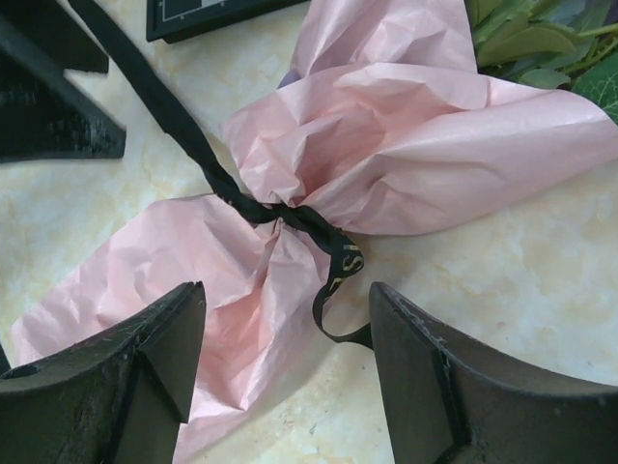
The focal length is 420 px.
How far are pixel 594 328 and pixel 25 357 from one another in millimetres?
327

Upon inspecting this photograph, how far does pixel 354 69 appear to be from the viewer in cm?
19.5

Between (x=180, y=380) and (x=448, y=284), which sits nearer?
(x=180, y=380)

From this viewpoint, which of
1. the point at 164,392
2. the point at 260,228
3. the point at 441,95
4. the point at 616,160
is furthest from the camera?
the point at 616,160

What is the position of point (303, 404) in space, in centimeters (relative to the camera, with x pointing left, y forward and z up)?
(0.4, 25.9, -10.7)

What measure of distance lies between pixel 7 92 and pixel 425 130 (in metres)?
0.156

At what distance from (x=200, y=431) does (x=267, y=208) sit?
126 millimetres

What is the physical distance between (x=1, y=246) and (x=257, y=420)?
283mm

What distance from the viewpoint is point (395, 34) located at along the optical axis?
0.196 meters

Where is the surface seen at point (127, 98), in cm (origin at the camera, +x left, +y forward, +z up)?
(15.7, 35.6, 11.6)

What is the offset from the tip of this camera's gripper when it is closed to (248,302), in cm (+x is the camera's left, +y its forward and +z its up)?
(2.4, 7.7, -1.6)

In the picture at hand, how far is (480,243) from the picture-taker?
251mm

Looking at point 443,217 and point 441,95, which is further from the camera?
point 443,217

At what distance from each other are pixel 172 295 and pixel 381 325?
0.066 meters

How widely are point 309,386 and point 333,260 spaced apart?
12.0 centimetres

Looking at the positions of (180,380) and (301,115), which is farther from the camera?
(301,115)

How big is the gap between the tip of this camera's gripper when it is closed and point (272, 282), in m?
0.065

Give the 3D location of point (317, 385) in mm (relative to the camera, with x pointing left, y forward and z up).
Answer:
(-5, 259, -95)

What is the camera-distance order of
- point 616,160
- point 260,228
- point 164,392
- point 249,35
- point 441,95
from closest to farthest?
point 164,392
point 441,95
point 260,228
point 616,160
point 249,35

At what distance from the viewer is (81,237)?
1.107 ft

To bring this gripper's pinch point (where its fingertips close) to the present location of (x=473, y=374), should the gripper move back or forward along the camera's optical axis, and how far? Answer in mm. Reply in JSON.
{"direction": "back", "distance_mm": 75}

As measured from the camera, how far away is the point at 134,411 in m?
0.083

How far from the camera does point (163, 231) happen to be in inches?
10.00

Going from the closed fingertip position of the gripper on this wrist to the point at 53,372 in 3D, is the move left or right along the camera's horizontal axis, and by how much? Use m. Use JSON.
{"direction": "left", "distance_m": 0.036}

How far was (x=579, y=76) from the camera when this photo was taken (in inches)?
7.50

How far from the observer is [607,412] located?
43 millimetres

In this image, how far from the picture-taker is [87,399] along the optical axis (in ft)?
0.210
